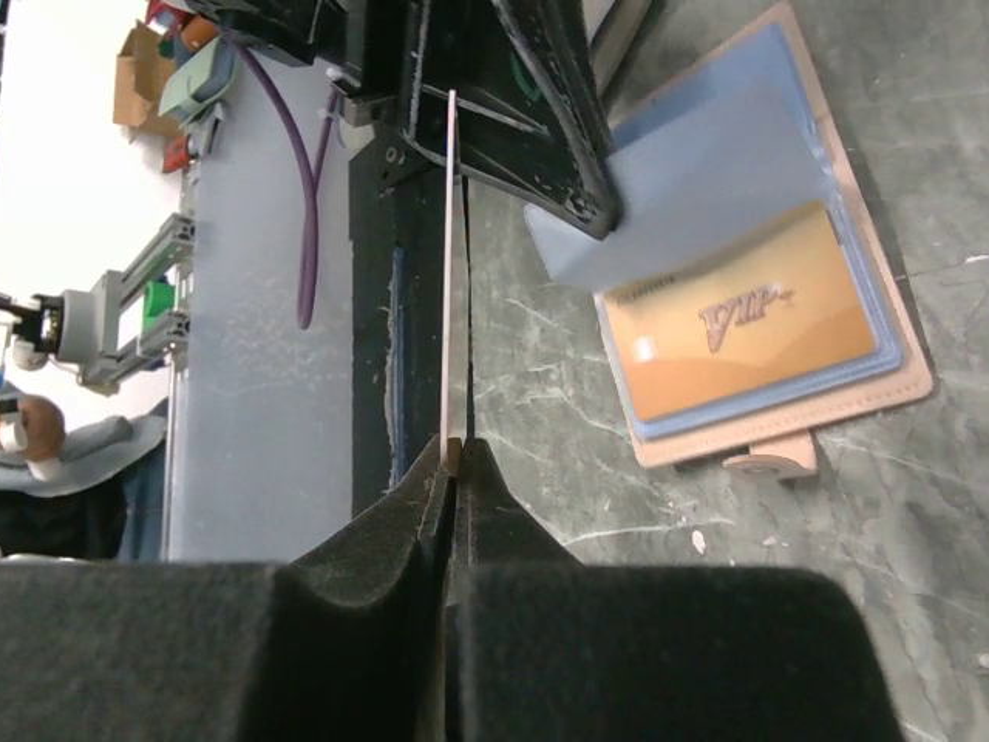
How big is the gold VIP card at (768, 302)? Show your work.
Actual span ≈ 9.2 cm
Endpoints: (618, 353), (851, 275)
Apparent span = √((851 - 618)² + (353 - 275)²) = 246 px
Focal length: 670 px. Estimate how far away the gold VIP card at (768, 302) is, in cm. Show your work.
Depth = focal length · actual span / apparent span = 670 · 9.2 / 246 = 25.1 cm
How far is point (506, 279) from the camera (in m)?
0.364
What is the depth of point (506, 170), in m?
0.236
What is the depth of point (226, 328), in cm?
68.4
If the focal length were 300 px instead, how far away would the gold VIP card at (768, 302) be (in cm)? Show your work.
Depth = focal length · actual span / apparent span = 300 · 9.2 / 246 = 11.2 cm
